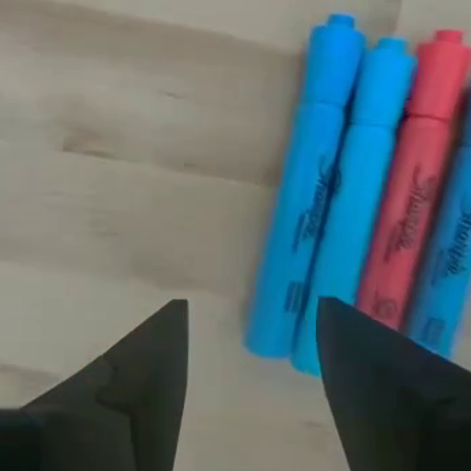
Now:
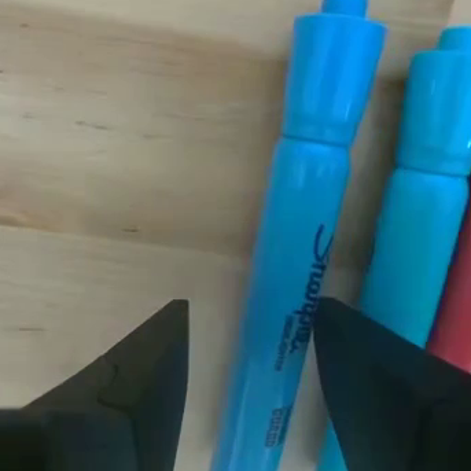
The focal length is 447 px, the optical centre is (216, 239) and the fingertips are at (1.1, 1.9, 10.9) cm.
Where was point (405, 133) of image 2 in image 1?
[357, 101]
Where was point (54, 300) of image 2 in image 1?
[132, 211]
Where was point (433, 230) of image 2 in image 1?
[373, 161]
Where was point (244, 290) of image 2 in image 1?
[271, 202]
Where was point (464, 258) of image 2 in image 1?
[393, 179]
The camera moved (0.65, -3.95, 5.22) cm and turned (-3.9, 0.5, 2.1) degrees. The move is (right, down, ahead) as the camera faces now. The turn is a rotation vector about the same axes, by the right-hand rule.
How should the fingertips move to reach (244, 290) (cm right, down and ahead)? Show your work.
Match in image 1: (271, 202)
Lens distortion: small
Corrected for the turn = (271, 202) rotated by (3.9, -0.5, -2.1) degrees = (266, 169)
Disparity in y = 169 - 290 = -121 px
Pixels from centre = 169 - 239 = -70 px
Depth = (focal length * move down - pixels from centre * move ahead) / disparity = (447 * (-3.95) - (-70) * 5.22) / (-121) = (-1765.65 - (-365.4)) / (-121) = -1400.25 / (-121) = 11.6 cm
Right of the camera = (x - centre x) * depth / focal length = (244 - 216) * 11.6 / 447 = 0.7 cm
Down from the camera = (y - centre y) * depth / focal length = (290 - 239) * 11.6 / 447 = 1.3 cm
From the fingertips = (right, down, depth) - fingertips = (0.7, 1.3, 11.6) - (1.1, 1.9, 10.9) = (-0.4, -0.6, 0.7) cm
Between the fingers? maybe
